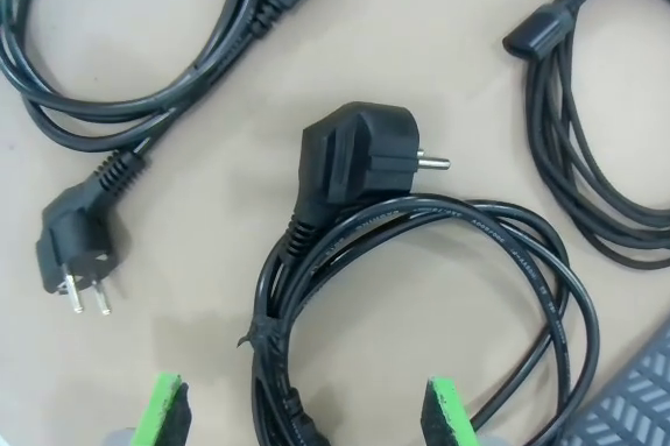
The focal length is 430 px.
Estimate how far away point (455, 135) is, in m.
0.173
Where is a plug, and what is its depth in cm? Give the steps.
Location: (361, 154)
Endpoints: (316, 122), (364, 204)
Size in pixels = sqrt((364 - 316)**2 + (204 - 122)**2) = 95 px
Real size ~ 3.4 cm
Distance = focal length * real size / size in pixels = 430 * 3.4 / 95 = 15.4 cm
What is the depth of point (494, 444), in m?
0.097
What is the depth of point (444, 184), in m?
0.177
